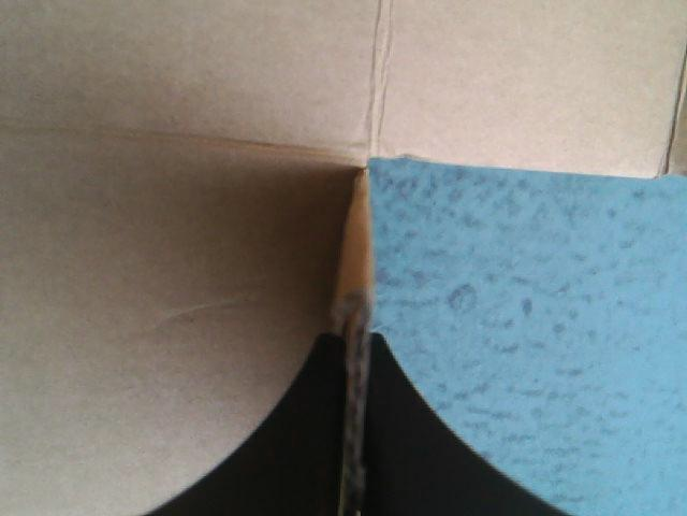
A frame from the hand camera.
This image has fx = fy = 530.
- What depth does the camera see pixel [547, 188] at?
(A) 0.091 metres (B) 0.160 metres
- (B)
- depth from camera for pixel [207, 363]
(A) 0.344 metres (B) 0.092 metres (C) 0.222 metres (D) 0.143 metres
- (D)
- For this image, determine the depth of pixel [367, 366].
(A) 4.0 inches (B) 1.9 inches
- (A)
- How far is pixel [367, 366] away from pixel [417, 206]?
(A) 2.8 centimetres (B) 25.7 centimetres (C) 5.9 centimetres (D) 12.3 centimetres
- (C)
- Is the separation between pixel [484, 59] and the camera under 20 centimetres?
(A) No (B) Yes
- (B)
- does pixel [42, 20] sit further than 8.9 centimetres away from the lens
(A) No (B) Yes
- (B)
